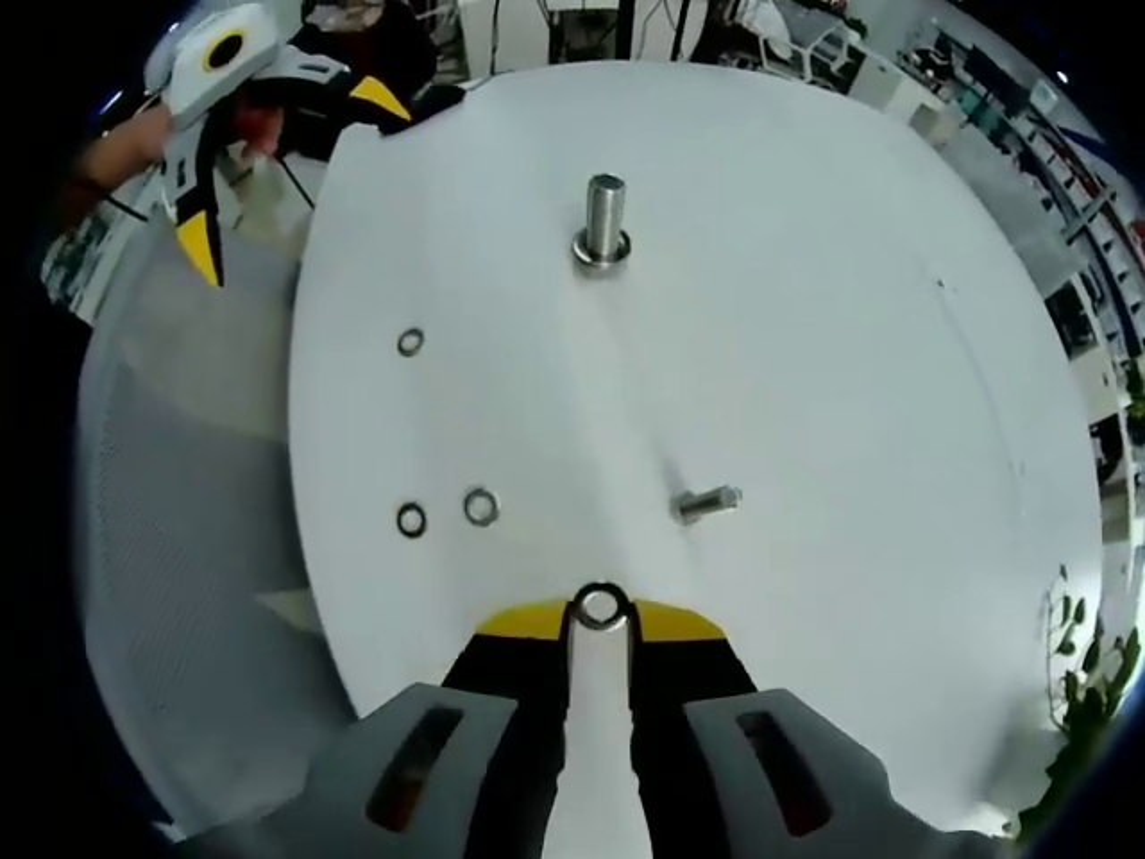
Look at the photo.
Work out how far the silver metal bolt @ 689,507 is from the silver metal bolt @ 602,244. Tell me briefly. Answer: Roughly 15 centimetres in a straight line.
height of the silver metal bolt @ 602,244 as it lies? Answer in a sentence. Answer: It stands 7 centimetres high.
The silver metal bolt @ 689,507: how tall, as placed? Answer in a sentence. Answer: I'd say 6 centimetres.
